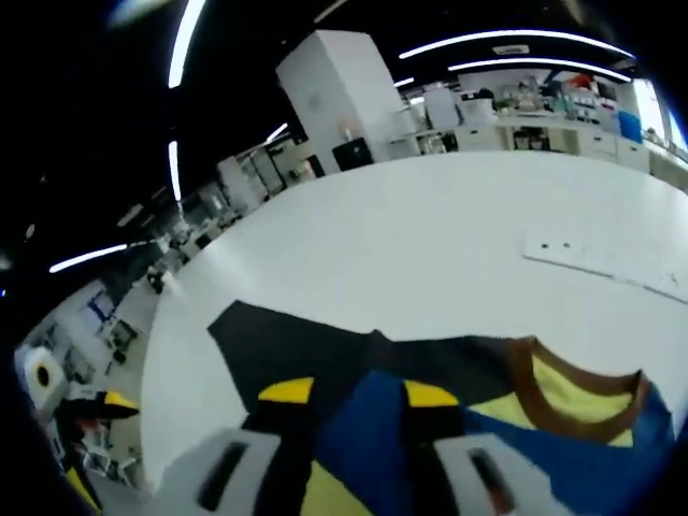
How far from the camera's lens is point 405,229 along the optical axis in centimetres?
35.2

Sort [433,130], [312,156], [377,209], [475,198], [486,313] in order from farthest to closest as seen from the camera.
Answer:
[312,156] → [433,130] → [377,209] → [475,198] → [486,313]

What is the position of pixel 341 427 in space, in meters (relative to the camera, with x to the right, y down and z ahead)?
(-0.009, 0.102, 0.126)

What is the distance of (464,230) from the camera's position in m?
0.289

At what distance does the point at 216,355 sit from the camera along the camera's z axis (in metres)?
0.291

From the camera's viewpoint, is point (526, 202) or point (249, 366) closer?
point (249, 366)

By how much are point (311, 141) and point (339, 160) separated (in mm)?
730

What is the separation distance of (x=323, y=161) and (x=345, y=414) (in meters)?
3.138

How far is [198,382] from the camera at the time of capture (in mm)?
259

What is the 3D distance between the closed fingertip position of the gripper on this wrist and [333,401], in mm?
66

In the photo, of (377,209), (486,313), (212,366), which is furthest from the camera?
(377,209)

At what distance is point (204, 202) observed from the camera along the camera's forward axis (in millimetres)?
4381

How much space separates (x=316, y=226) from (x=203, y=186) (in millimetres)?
5553

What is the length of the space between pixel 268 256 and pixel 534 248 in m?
0.530

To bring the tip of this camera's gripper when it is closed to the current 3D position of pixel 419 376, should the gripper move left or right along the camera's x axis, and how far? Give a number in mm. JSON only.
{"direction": "right", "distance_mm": 39}

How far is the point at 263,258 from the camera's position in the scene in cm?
51.9

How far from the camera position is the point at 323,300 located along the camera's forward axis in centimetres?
28.9

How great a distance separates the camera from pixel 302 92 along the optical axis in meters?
2.139

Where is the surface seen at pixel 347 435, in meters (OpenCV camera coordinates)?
(-0.004, 0.104, 0.119)

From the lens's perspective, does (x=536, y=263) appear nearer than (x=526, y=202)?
Yes

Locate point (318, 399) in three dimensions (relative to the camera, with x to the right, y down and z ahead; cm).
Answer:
(-3.1, 10.7, 17.2)

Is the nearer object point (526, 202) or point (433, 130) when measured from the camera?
point (526, 202)

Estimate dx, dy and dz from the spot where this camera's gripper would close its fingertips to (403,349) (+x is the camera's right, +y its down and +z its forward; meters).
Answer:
(0.031, 0.008, 0.055)

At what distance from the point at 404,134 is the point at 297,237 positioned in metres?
2.289

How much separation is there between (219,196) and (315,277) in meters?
5.713

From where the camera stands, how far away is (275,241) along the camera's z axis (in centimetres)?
59.1

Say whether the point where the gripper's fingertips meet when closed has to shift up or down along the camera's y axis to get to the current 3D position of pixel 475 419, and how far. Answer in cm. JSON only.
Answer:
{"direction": "down", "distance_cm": 3.1}
